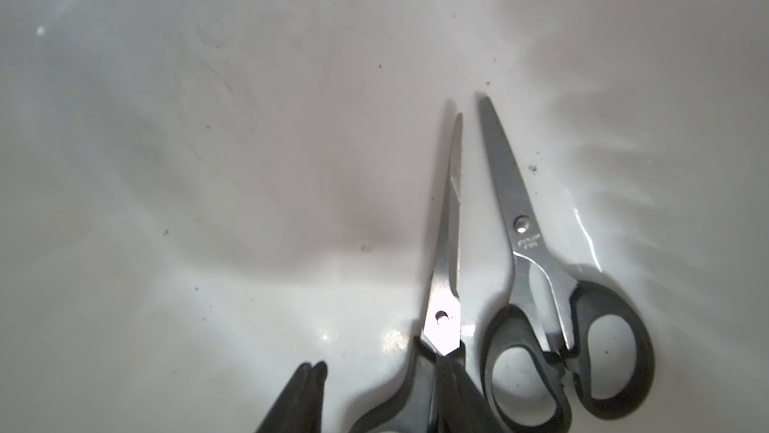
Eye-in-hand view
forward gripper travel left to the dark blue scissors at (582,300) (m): 0.022
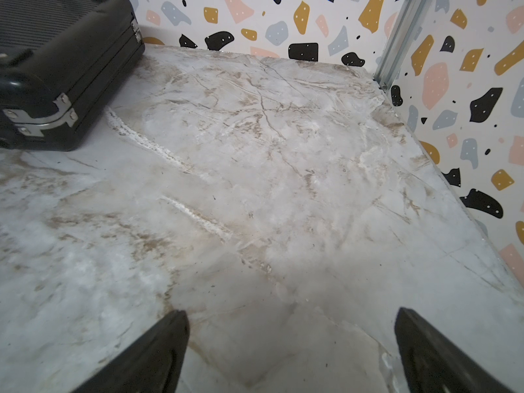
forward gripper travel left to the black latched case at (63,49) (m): 0.144
